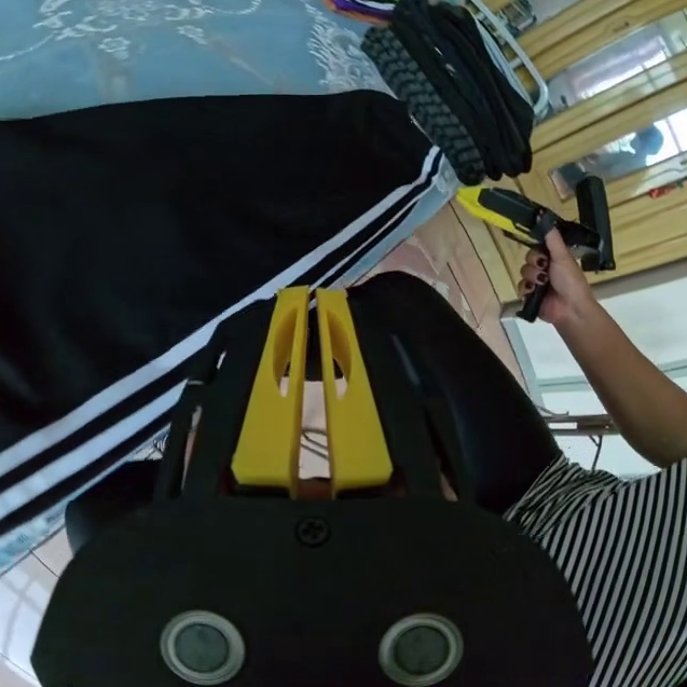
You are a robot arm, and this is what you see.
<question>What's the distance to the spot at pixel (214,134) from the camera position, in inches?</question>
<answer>Its depth is about 9.2 in.</answer>
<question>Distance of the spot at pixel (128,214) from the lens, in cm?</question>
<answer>The camera is 18.6 cm from the spot at pixel (128,214).</answer>
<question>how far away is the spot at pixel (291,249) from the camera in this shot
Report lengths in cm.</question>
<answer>That's 26.6 cm.</answer>
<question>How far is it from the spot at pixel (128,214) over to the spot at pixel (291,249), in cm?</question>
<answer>I get 14.7 cm.</answer>
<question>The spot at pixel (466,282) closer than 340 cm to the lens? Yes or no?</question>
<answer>yes</answer>
